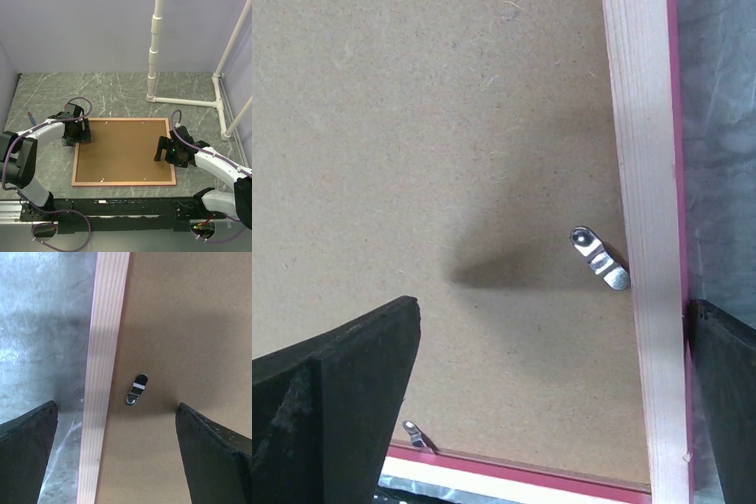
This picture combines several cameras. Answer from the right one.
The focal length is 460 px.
Please find the distance between the turn clip at (599, 255) and the gripper's fingertips.
Answer: 0.023 meters
